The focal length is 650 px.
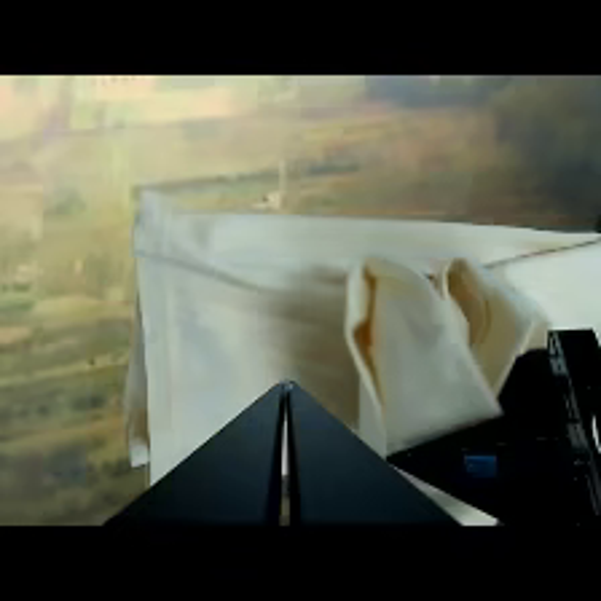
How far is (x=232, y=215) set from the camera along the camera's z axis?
0.37 meters

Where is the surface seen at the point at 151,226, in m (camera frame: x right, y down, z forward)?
(-0.072, -0.047, 0.362)

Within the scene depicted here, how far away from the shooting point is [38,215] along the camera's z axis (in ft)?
1.15

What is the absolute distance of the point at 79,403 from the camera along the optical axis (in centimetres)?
37.5

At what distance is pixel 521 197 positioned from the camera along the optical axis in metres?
0.42

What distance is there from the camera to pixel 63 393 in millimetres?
372

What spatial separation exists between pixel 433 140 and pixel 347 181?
61 millimetres

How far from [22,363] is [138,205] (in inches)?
4.34

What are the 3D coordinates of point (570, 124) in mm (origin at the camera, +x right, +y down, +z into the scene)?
(190, -122, 423)

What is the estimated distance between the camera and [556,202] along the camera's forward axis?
432 mm

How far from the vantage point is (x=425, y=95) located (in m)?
0.39

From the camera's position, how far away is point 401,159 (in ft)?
1.30

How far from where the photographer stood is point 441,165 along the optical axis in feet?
1.33

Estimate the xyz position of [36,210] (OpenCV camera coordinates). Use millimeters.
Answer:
(-132, -54, 349)

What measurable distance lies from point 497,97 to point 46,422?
0.34 meters

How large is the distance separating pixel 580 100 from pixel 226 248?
0.25m

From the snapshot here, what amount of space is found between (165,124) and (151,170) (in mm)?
26

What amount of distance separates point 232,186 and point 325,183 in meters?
0.06
